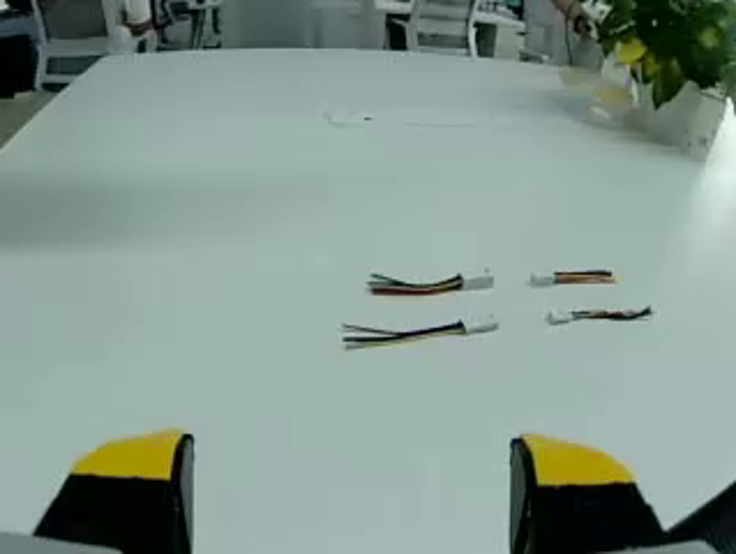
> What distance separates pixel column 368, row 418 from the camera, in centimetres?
24.8
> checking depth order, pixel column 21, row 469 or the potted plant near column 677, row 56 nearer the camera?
pixel column 21, row 469
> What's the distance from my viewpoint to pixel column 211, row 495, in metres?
0.199
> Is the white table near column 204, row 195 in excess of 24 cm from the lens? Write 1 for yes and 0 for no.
1
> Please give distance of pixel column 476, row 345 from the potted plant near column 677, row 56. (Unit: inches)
27.5
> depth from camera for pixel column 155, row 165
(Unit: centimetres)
48.0
